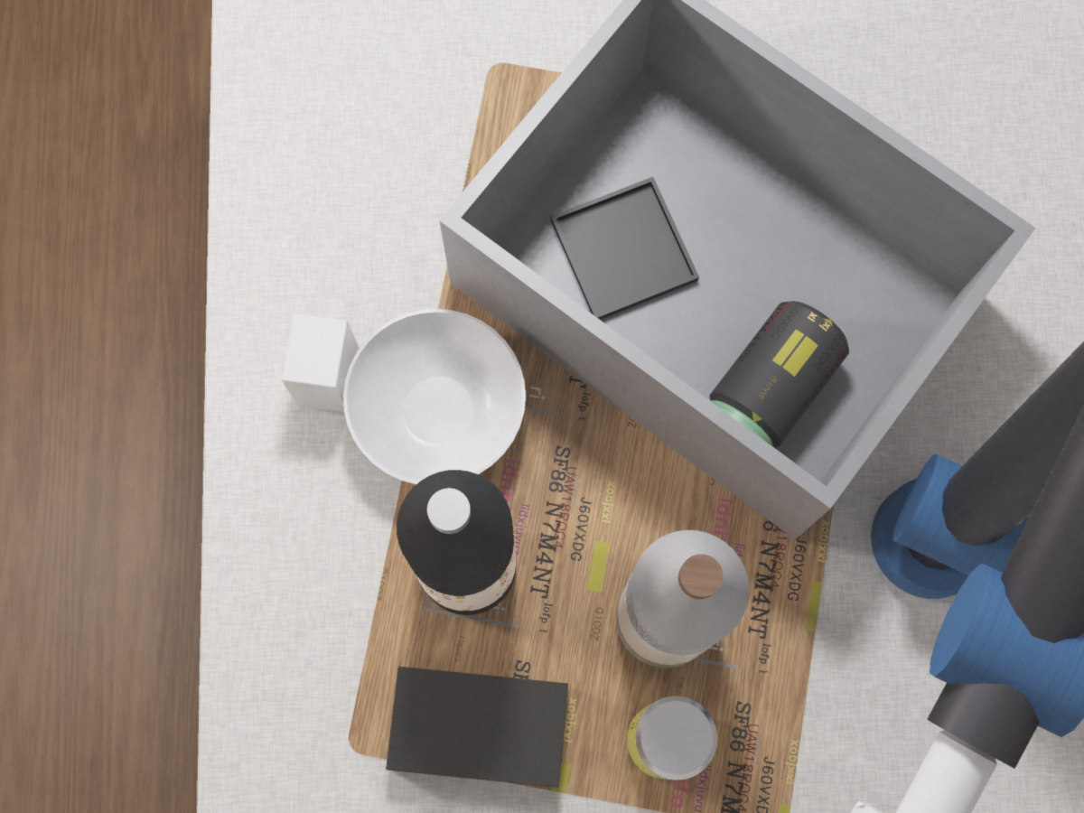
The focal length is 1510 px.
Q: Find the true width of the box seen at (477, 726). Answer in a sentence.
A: I'd say 0.09 m.
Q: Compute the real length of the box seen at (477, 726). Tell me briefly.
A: 0.15 m, roughly.
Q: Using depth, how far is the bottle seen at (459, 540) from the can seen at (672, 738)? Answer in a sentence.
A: I get 0.27 m.
